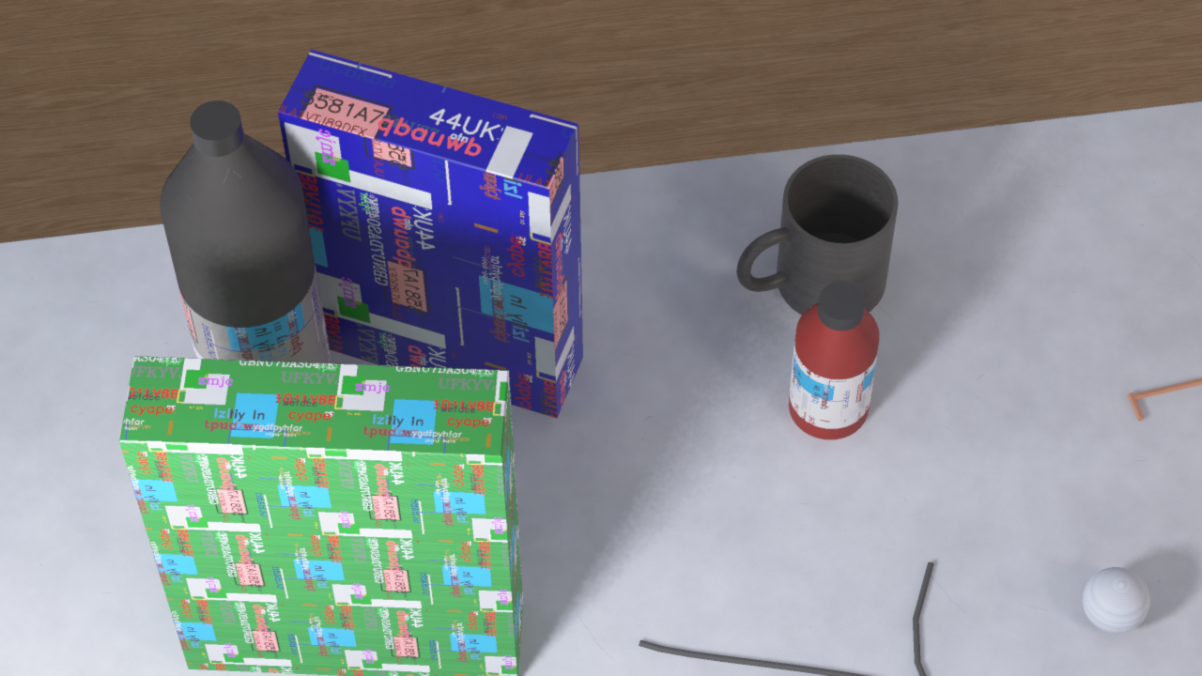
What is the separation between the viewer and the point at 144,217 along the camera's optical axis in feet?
9.61

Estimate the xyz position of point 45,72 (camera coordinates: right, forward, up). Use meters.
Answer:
(-0.636, 3.041, 0.304)

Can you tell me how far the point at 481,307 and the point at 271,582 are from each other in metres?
0.24

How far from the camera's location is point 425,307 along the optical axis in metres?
1.76

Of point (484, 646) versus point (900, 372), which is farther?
point (900, 372)

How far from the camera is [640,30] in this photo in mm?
3072

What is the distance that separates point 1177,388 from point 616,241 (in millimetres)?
405

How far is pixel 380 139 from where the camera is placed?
161.7 centimetres

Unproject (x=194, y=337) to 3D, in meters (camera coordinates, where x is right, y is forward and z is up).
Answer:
(-0.263, 1.718, 0.000)

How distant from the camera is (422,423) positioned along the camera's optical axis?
1.48 meters

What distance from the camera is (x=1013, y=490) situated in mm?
1786

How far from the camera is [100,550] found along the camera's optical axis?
1.76 metres

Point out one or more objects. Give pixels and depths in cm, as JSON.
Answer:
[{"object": "bottle", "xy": [242, 246], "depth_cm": 160.8}, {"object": "box", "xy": [330, 514], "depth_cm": 153.4}]

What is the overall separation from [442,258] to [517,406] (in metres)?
0.16

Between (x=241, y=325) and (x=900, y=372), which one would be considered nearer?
(x=241, y=325)

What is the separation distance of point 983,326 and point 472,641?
0.45 m

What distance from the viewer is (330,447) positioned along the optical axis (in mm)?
1473
